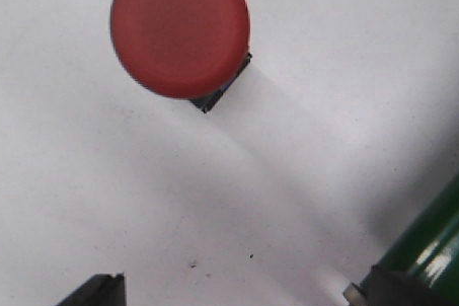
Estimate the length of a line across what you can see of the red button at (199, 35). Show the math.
Physical size ≈ 3.7 cm
Edge pixels: (111, 35), (248, 35)
Size in the image = 248 - 111 = 137 px
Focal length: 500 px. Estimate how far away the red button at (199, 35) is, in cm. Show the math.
Depth = focal length × physical size / size in the image = 500 × 3.7 / 137 = 13.5 cm
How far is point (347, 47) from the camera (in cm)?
21.1
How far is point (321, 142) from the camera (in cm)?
21.6
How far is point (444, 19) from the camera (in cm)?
21.1
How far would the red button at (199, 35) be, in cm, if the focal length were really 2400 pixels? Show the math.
Depth = focal length × physical size / size in the image = 2400 × 3.7 / 137 = 64.8 cm
